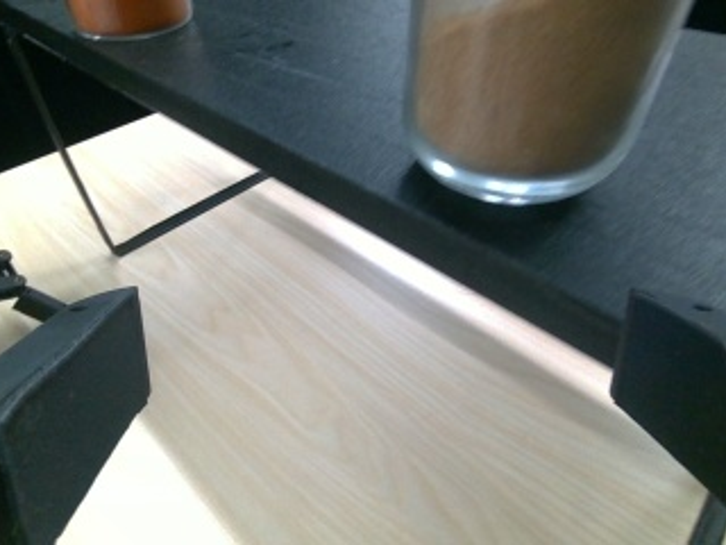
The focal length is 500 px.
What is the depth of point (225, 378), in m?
0.333
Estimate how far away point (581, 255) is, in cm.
11.3
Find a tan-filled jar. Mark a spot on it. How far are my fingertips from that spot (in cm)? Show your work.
Where the fingertips would meet: pixel (374, 301), depth ≈ 11.2 cm
Tan-filled jar: pixel (536, 91), depth ≈ 10.8 cm
Ahead = object depth − fingertip depth = 10.8 − 11.2 = -0.4 cm
Right of the fingertips ≈ 3.6 cm
Down from the fingertips ≈ -4.6 cm
Total distance = √(ahead² + right² + down²) = √((-0.4)² + 3.6² + (-4.6)²) = 5.9 cm
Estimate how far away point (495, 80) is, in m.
0.109
